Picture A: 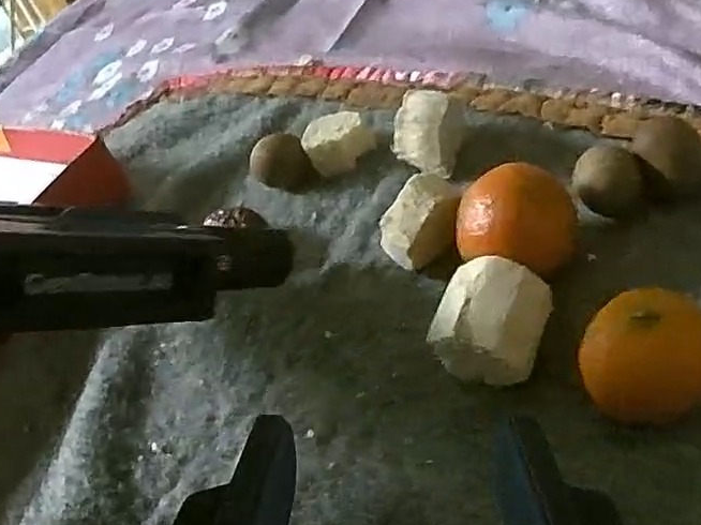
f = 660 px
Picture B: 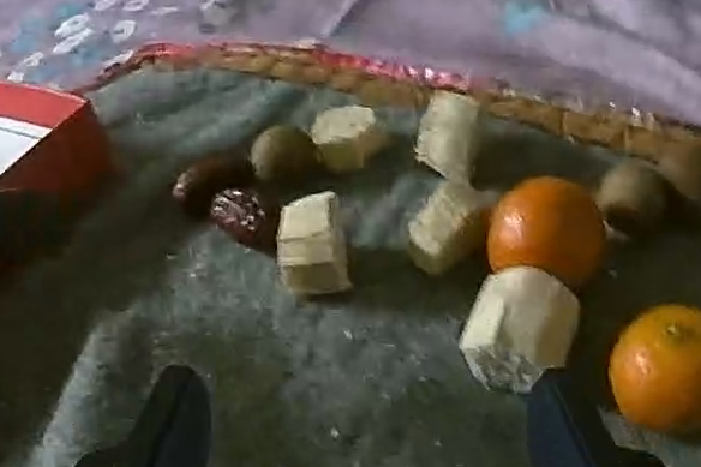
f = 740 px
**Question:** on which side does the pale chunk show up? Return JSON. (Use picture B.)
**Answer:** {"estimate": "right"}

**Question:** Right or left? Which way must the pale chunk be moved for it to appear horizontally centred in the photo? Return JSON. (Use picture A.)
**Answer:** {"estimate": "left"}

